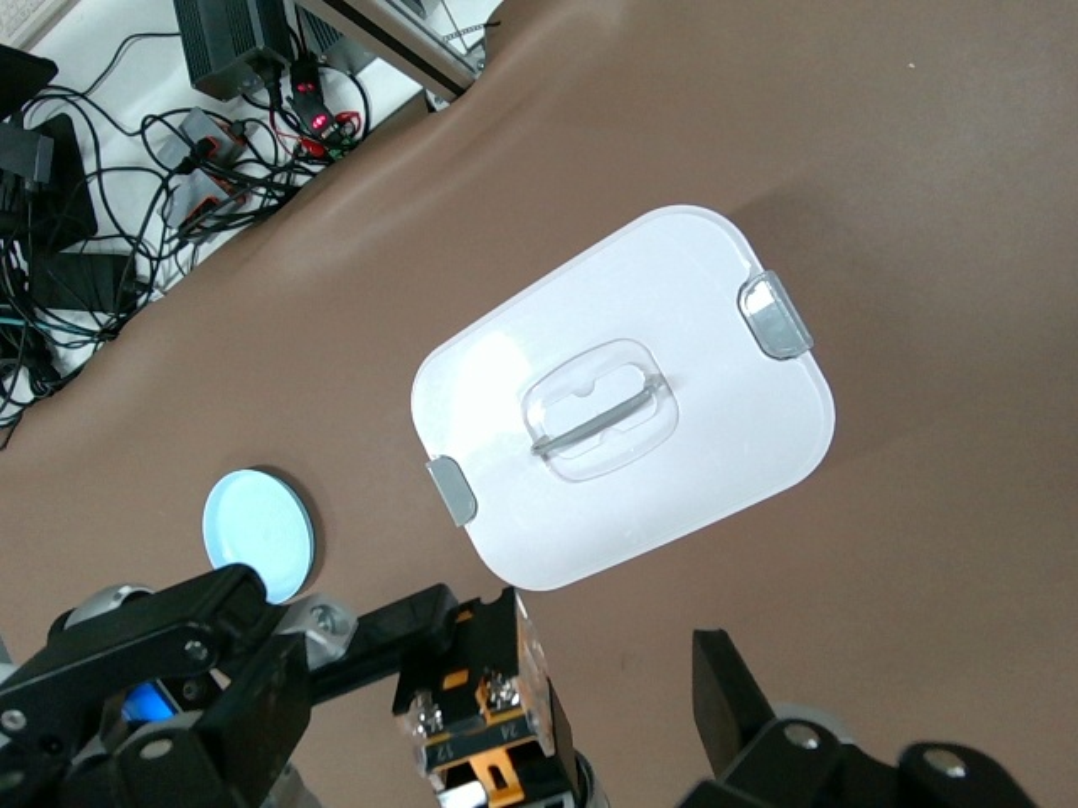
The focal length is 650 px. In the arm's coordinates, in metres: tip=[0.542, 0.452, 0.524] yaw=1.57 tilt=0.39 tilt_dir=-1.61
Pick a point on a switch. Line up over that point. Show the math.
Switch: pixel (487, 717)
Where the gripper would land: (500, 643)
Gap right in the image ≈ 0.014 m
Gap up in the image ≈ 0.003 m
Image right, in the arm's axes = (cos(yaw), sin(yaw)) = (cos(1.57), sin(1.57)) = (0.001, 1.000)
Image up, in the arm's axes = (-sin(yaw), cos(yaw)) = (-1.000, 0.001)
Move = gap right · image right + gap up · image up = 0.014 · (0.001, 1.000) + 0.003 · (-1.000, 0.001) = (-0.003, 0.014) m
Target = tip + move = (0.542, 0.452) + (-0.003, 0.014) = (0.539, 0.466) m
Distance to move = √((-0.003)² + 0.014²) = 0.014 m
Lined up already (within 0.02 m)? 0.014 < 0.02, so yes
